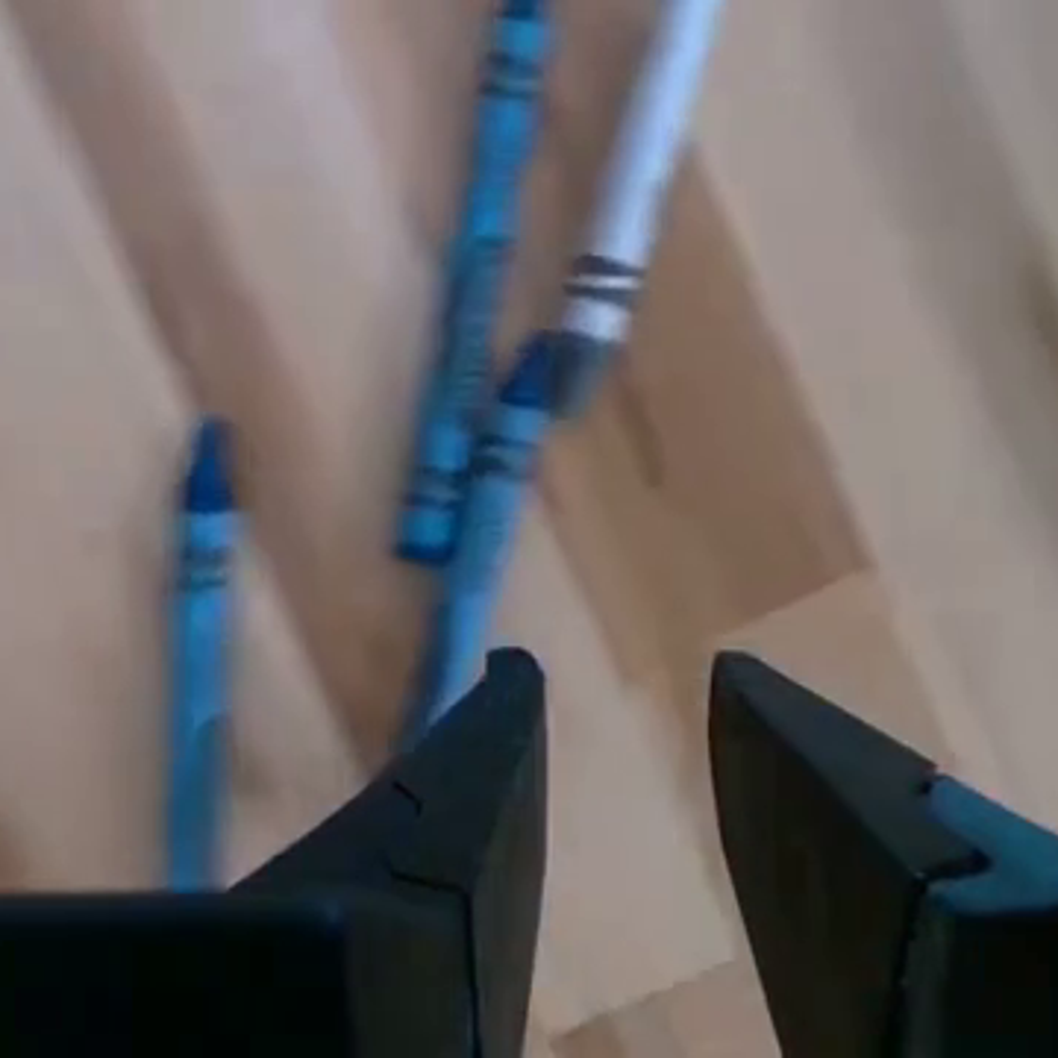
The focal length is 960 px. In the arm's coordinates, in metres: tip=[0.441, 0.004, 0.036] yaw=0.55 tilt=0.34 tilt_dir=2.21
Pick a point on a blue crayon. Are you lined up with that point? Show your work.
Blue crayon: pixel (456, 392)
Spot straight below the gripper: (626, 638)
Error right in the picture ≈ -0.026 m
Error up in the picture ≈ 0.038 m
Picture right, in the arm's axes = (cos(yaw), sin(yaw)) = (cos(0.55), sin(0.55)) = (0.853, 0.523)
Picture up, in the arm's axes = (-sin(yaw), cos(yaw)) = (-0.523, 0.853)
Move = error right × picture right + error up × picture up = -0.026 × (0.853, 0.523) + 0.038 × (-0.523, 0.853) = (-0.042, 0.019) m
Target = tip + move = (0.441, 0.004) + (-0.042, 0.019) = (0.399, 0.023) m
Distance to move = √((-0.042)² + 0.019²) = 0.046 m
Lined up (within 0.02 m)? 0.046 ≥ 0.02, so no
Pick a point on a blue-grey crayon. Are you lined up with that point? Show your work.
Blue-grey crayon: pixel (504, 468)
Spot straight below the gripper: (626, 638)
Error right in the picture ≈ -0.019 m
Error up in the picture ≈ 0.027 m
Picture right, in the arm's axes = (cos(yaw), sin(yaw)) = (cos(0.55), sin(0.55)) = (0.853, 0.523)
Picture up, in the arm's axes = (-sin(yaw), cos(yaw)) = (-0.523, 0.853)
Move = error right × picture right + error up × picture up = -0.019 × (0.853, 0.523) + 0.027 × (-0.523, 0.853) = (-0.030, 0.013) m
Target = tip + move = (0.441, 0.004) + (-0.030, 0.013) = (0.411, 0.017) m
Distance to move = √((-0.030)² + 0.013²) = 0.033 m
Lined up (within 0.02 m)? 0.033 ≥ 0.02, so no
